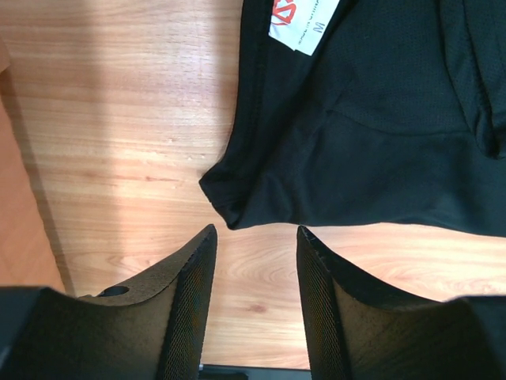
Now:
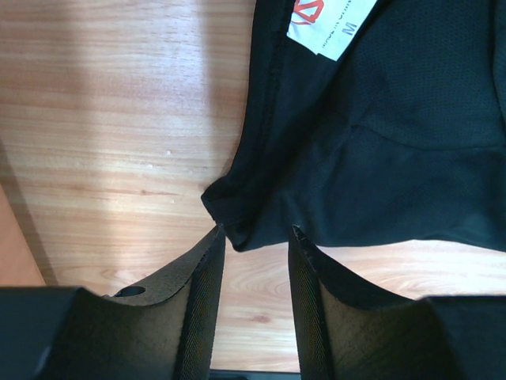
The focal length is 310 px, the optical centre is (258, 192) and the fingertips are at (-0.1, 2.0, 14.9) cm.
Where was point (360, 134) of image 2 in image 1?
[335, 119]
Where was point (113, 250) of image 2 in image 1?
[120, 236]
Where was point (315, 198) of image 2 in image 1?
[298, 177]
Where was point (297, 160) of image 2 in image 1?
[282, 144]
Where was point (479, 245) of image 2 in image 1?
[456, 229]
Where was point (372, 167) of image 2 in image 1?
[350, 151]
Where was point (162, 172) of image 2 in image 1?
[165, 160]
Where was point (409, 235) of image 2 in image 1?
[386, 216]
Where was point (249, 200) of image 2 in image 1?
[242, 184]
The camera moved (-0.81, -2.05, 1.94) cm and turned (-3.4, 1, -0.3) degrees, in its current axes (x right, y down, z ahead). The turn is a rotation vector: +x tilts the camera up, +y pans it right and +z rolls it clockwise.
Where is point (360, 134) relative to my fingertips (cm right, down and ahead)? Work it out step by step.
Same point in image 1: (335, 119)
Lens distortion: small
With the camera's turn undone = (335, 119) rotated by (3.4, -1, 0.3) degrees = (331, 100)
Disparity in y = 100 - 134 = -34 px
Pixels from centre = 100 - 192 = -92 px
Depth = (focal length * move down - pixels from centre * move ahead) / disparity = (310 * (-2.05) - (-92) * 1.94) / (-34) = (-635.5 - (-178.48)) / (-34) = -457.02 / (-34) = 13.4 cm
Right of the camera = (x - centre x) * depth / focal length = (360 - 258) * 13.4 / 310 = 4.4 cm
Down from the camera = (y - centre y) * depth / focal length = (134 - 192) * 13.4 / 310 = -2.5 cm
From the fingertips = (right, down, depth) - fingertips = (4.4, -2.5, 13.4) - (-0.1, 2.0, 14.9) = (4.5, -4.5, -1.5) cm
Between the fingers? no
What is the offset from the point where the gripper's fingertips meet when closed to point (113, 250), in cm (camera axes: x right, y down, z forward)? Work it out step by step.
Same point in image 1: (120, 236)
Lens distortion: small
With the camera's turn undone = (120, 236) rotated by (3.4, -1, 0.3) degrees = (114, 217)
Disparity in y = 217 - 250 = -33 px
Pixels from centre = 217 - 192 = 25 px
Depth = (focal length * move down - pixels from centre * move ahead) / disparity = (310 * (-2.05) - 25 * 1.94) / (-33) = (-635.5 - 48.5) / (-33) = -684 / (-33) = 20.7 cm
Right of the camera = (x - centre x) * depth / focal length = (113 - 258) * 20.7 / 310 = -9.7 cm
Down from the camera = (y - centre y) * depth / focal length = (250 - 192) * 20.7 / 310 = 3.9 cm
From the fingertips = (right, down, depth) - fingertips = (-9.7, 3.9, 20.7) - (-0.1, 2.0, 14.9) = (-9.6, 1.9, 5.8) cm
Between the fingers? no
